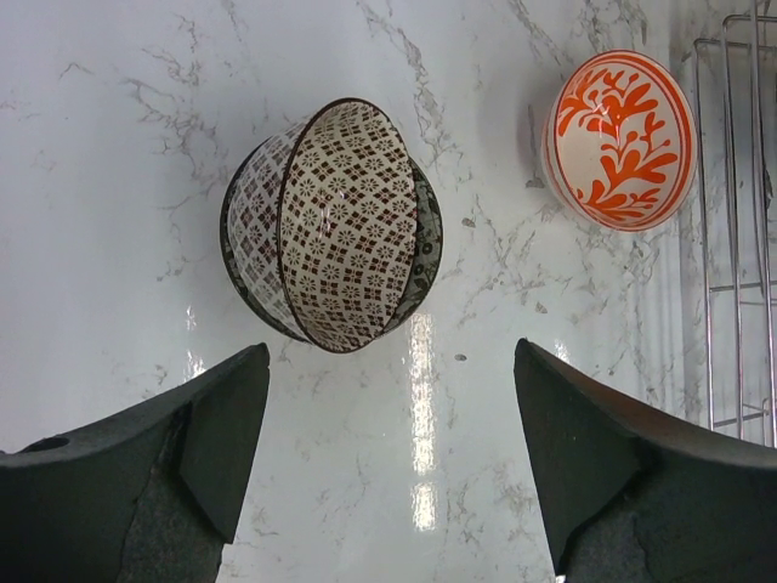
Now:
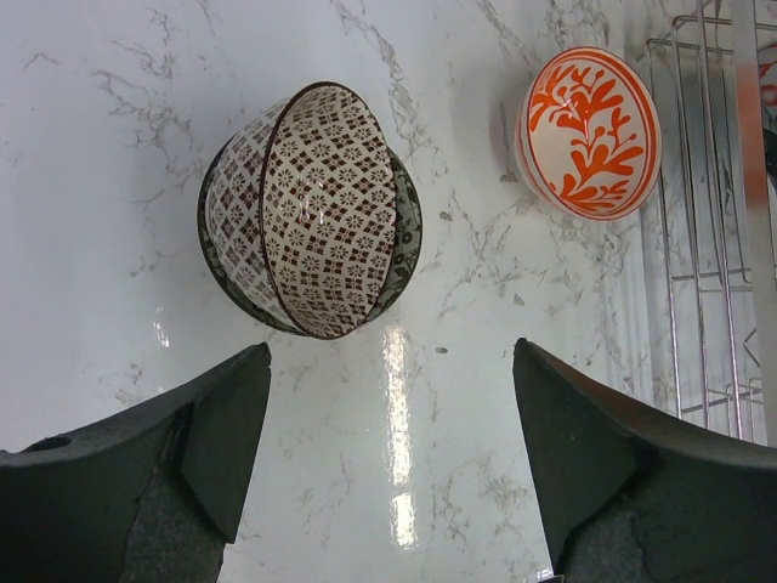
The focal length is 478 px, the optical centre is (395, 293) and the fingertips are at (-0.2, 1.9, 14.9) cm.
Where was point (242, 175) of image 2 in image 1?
[261, 196]
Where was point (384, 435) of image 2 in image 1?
[400, 440]
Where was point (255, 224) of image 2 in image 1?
[272, 245]
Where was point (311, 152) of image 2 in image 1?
[333, 162]
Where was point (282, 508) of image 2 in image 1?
[299, 507]
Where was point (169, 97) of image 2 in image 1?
[196, 104]
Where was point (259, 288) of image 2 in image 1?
[276, 305]
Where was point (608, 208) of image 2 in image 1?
[637, 217]
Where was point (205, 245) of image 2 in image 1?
[227, 257]
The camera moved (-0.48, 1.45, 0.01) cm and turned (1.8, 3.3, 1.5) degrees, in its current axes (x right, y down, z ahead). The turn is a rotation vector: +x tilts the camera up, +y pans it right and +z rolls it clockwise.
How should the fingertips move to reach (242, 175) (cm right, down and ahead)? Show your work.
Same point in image 1: (261, 196)
Lens distortion: small
Without the rotation = (261, 196) rotated by (-1.8, -3.3, -1.5) degrees = (229, 214)
Shift in y = 214 − 175 = 39 px
Pixels from centre = 214 − 293 = -79 px
Depth = (focal length × move down − pixels from centre × move ahead) / shift = (478 × 1.45 − (-79) × 0.01) / 39 = (693.1 − (-0.79)) / 39 = 693.89 / 39 = 17.8 cm
Right of the camera = (x − centre x) × depth / focal length = (242 − 395) × 17.8 / 478 = -5.7 cm
Down from the camera = (y − centre y) × depth / focal length = (175 − 293) × 17.8 / 478 = -4.4 cm
From the fingertips = (right, down, depth) − fingertips = (-5.7, -4.4, 17.8) − (-0.2, 1.9, 14.9) = (-5.5, -6.3, 2.9) cm
Is that point where the fingertips would close? no
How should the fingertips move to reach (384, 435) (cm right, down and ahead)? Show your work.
Same point in image 1: (400, 440)
Lens distortion: small
Without the rotation = (400, 440) rotated by (-1.8, -3.3, -1.5) degrees = (376, 457)
Shift in y = 457 − 435 = 22 px
Pixels from centre = 457 − 293 = 164 px
Depth = (focal length × move down − pixels from centre × move ahead) / shift = (478 × 1.45 − 164 × 0.01) / 22 = (693.1 − 1.64) / 22 = 691.46 / 22 = 31.4 cm
Right of the camera = (x − centre x) × depth / focal length = (384 − 395) × 31.4 / 478 = -0.7 cm
Down from the camera = (y − centre y) × depth / focal length = (435 − 293) × 31.4 / 478 = 9.3 cm
From the fingertips = (right, down, depth) − fingertips = (-0.7, 9.3, 31.4) − (-0.2, 1.9, 14.9) = (-0.5, 7.4, 16.5) cm
Is that point where the fingertips would close? no
